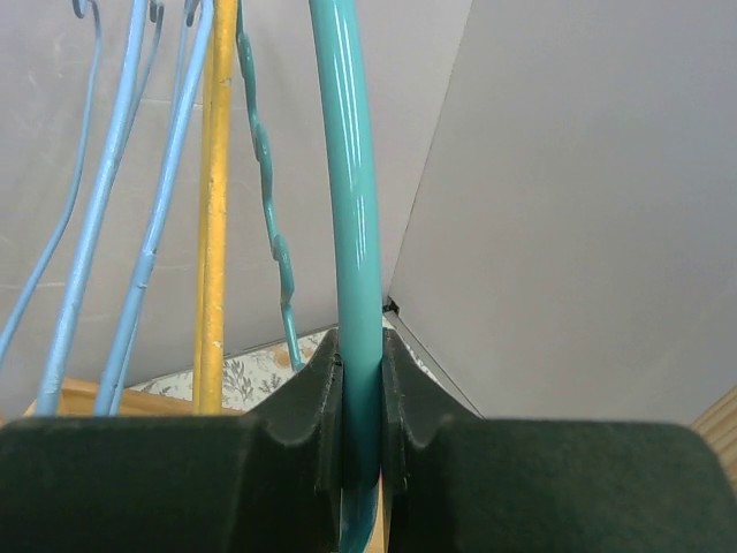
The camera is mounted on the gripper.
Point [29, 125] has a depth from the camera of 36.9 centimetres.
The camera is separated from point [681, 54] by 37.6 centimetres.
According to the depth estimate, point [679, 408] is 43.0 centimetres from the camera.
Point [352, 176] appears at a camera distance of 10.7 centimetres.
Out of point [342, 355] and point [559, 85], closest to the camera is point [342, 355].
